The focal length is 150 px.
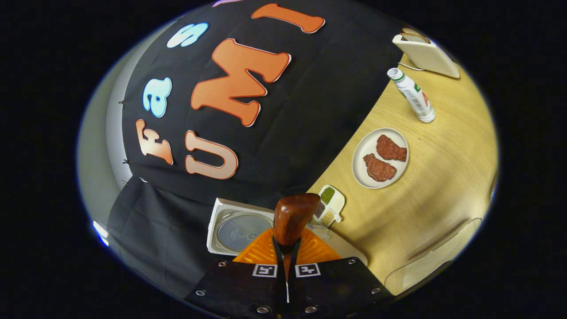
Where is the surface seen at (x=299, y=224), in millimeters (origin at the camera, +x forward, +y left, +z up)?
(92, -11, -51)

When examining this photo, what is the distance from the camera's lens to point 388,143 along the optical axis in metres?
0.347

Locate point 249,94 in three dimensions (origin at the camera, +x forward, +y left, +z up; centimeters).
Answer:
(46.2, 13.1, 29.0)

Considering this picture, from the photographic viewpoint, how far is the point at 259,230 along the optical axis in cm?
37.2

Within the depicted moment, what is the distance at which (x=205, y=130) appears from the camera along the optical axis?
1.766 ft

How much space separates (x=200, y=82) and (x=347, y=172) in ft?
2.336

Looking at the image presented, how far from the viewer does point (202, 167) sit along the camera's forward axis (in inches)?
26.46

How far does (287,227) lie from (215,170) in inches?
27.65

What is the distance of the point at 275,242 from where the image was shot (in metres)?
0.101

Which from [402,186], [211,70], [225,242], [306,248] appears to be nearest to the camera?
[306,248]

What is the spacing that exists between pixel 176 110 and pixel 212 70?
0.862 ft

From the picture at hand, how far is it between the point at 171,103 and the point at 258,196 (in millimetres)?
777

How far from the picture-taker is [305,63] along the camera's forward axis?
0.390m

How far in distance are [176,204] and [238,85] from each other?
0.890 metres

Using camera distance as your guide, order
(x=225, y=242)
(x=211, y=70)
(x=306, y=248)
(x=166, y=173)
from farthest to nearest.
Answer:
(x=166, y=173) > (x=211, y=70) > (x=225, y=242) > (x=306, y=248)

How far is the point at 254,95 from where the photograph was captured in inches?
18.34

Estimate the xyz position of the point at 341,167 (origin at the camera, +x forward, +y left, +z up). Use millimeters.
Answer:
(553, -236, -22)

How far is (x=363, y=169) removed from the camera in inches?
16.43

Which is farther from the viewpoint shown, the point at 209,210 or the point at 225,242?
the point at 209,210

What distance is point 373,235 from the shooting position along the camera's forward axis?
289 millimetres

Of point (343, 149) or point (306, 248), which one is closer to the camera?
point (306, 248)

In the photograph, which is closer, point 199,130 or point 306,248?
point 306,248

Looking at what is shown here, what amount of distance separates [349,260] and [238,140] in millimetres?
609
